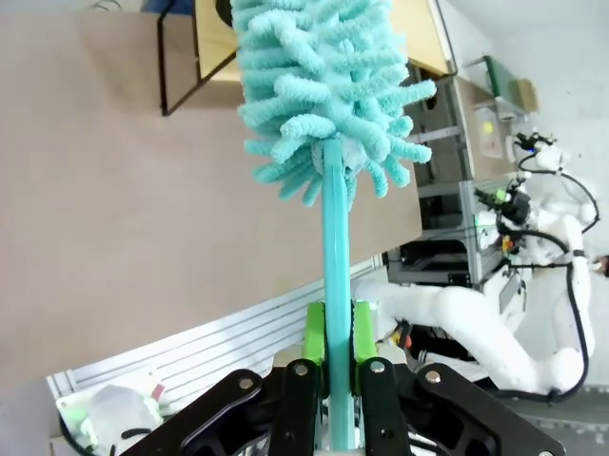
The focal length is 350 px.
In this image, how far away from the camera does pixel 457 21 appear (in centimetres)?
186.1

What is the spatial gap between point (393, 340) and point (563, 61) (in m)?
3.265

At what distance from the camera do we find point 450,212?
263.8 centimetres

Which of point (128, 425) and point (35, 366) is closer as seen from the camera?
point (35, 366)

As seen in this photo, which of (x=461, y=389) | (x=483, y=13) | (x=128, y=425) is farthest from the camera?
(x=483, y=13)

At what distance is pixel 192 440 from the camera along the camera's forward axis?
75mm

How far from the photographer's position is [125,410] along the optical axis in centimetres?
53.0

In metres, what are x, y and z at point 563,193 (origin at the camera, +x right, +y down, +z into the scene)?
(1.481, -0.229, 1.581)

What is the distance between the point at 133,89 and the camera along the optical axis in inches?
20.20

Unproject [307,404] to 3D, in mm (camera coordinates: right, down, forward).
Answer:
(1, 47, 88)

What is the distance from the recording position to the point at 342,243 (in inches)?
4.94

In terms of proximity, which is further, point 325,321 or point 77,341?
point 77,341

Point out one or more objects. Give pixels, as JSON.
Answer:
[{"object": "duster", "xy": [324, 104]}]

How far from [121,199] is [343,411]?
1.696ft

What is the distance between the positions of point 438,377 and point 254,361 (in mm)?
813

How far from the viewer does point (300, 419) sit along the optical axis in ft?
0.270

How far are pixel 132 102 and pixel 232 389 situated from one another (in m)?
0.572

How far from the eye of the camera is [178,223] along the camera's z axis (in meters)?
0.575
